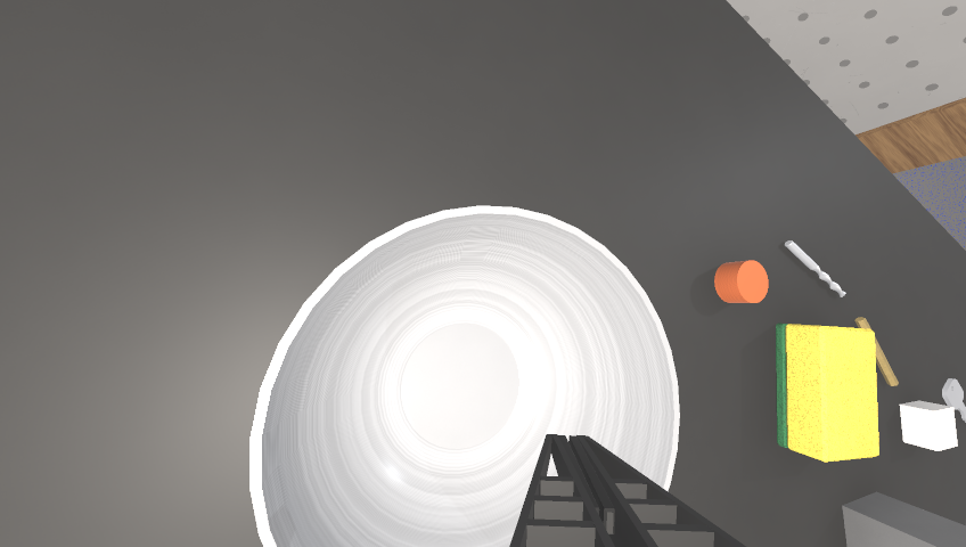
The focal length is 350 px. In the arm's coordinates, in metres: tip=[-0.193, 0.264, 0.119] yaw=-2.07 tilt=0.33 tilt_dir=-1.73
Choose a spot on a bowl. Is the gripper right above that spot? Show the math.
Bowl: at (455, 383)
Spot straight below the gripper: (475, 376)
Gap right in the image ≈ -0.011 m
Gap up in the image ≈ -0.004 m
Image right, in the arm's axes = (cos(yaw), sin(yaw)) = (cos(-2.07), sin(-2.07)) = (-0.479, -0.878)
Image up, in the arm's axes = (-sin(yaw), cos(yaw)) = (0.878, -0.479)
Move = gap right × image right + gap up × image up = -0.011 × (-0.479, -0.878) + (-0.004) × (0.878, -0.479) = (0.002, 0.012) m
Goal = tip + move = (-0.193, 0.264) + (0.002, 0.012) = (-0.191, 0.276) m
Length of the move = √(0.002² + 0.012²) = 0.012 m
Lined up (within 0.02 m)? 0.012 < 0.02, so yes
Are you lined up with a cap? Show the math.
Cap: at (742, 282)
Spot straight below the gripper: (475, 376)
Gap right in the image ≈ 0.181 m
Gap up in the image ≈ 0.057 m
Image right, in the arm's axes = (cos(yaw), sin(yaw)) = (cos(-2.07), sin(-2.07)) = (-0.479, -0.878)
Image up, in the arm's axes = (-sin(yaw), cos(yaw)) = (0.878, -0.479)
Move = gap right × image right + gap up × image up = 0.181 × (-0.479, -0.878) + 0.057 × (0.878, -0.479) = (-0.037, -0.186) m
Goal = tip + move = (-0.193, 0.264) + (-0.037, -0.186) = (-0.230, 0.078) m
Length of the move = √((-0.037)² + (-0.186)²) = 0.190 m
Lined up (within 0.02 m)? 0.190 ≥ 0.02, so no
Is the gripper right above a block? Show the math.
Block: at (928, 425)
Spot straight below the gripper: (475, 376)
Gap right in the image ≈ 0.385 m
Gap up in the image ≈ -0.051 m
Image right, in the arm's axes = (cos(yaw), sin(yaw)) = (cos(-2.07), sin(-2.07)) = (-0.479, -0.878)
Image up, in the arm's axes = (-sin(yaw), cos(yaw)) = (0.878, -0.479)
Move = gap right × image right + gap up × image up = 0.385 × (-0.479, -0.878) + (-0.051) × (0.878, -0.479) = (-0.229, -0.314) m
Goal = tip + move = (-0.193, 0.264) + (-0.229, -0.314) = (-0.422, -0.050) m
Length of the move = √((-0.229)² + (-0.314)²) = 0.389 m
Lined up (within 0.02 m)? 0.389 ≥ 0.02, so no
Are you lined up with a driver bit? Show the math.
Driver bit: at (881, 356)
Spot straight below the gripper: (475, 376)
Gap right in the image ≈ 0.351 m
Gap up in the image ≈ 0.004 m
Image right, in the arm's axes = (cos(yaw), sin(yaw)) = (cos(-2.07), sin(-2.07)) = (-0.479, -0.878)
Image up, in the arm's axes = (-sin(yaw), cos(yaw)) = (0.878, -0.479)
Move = gap right × image right + gap up × image up = 0.351 × (-0.479, -0.878) + 0.004 × (0.878, -0.479) = (-0.165, -0.310) m
Goal = tip + move = (-0.193, 0.264) + (-0.165, -0.310) = (-0.358, -0.046) m
Length of the move = √((-0.165)² + (-0.310)²) = 0.351 m
Lined up (within 0.02 m)? 0.351 ≥ 0.02, so no
